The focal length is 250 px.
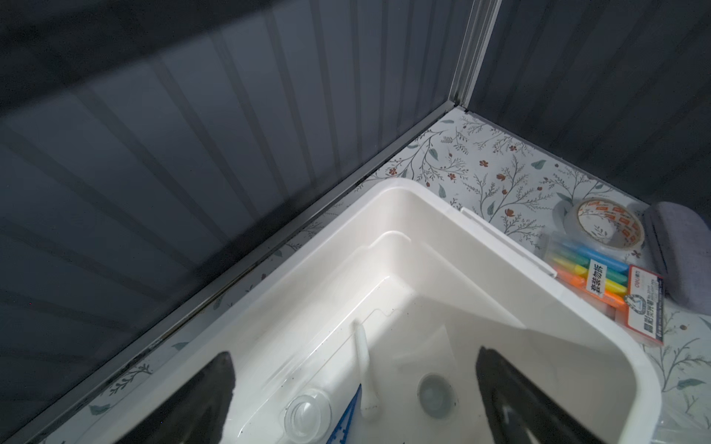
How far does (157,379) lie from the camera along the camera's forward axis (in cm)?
17.3

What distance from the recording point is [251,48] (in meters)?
0.258

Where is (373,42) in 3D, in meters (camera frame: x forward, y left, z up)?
(0.362, -0.025, 0.243)

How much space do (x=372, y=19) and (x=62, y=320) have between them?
512mm

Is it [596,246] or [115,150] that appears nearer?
[115,150]

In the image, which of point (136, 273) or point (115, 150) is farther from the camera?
point (136, 273)

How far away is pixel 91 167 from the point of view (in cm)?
22.6

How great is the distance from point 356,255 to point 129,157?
0.786ft

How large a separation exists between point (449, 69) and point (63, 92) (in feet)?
1.947

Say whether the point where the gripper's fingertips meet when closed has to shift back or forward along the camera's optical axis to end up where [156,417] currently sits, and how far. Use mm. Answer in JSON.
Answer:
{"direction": "back", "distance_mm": 30}

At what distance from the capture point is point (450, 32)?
18.46 inches

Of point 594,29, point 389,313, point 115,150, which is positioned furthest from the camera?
point 594,29

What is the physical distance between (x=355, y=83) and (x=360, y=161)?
157 millimetres

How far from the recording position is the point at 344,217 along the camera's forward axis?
234 millimetres

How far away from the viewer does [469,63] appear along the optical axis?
549 millimetres

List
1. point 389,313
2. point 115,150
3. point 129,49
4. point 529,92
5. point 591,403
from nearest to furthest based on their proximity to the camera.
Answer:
1. point 591,403
2. point 129,49
3. point 115,150
4. point 389,313
5. point 529,92

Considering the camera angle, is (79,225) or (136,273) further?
(136,273)

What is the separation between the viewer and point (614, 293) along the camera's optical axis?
0.331m

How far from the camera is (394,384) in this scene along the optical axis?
0.999 feet

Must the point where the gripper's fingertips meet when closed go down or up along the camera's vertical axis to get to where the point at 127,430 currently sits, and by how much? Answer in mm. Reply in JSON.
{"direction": "down", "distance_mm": 74}

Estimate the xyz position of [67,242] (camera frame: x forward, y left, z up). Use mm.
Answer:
(246, 286, -19)

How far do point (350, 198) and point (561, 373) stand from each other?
13.59 inches

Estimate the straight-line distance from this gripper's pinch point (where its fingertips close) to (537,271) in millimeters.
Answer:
174

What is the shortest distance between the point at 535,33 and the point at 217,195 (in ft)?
1.944

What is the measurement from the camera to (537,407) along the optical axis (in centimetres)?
6.7

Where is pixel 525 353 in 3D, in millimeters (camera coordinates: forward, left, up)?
(237, -161, -117)

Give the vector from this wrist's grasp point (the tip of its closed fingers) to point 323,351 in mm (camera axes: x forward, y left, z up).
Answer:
(231, 42, -107)
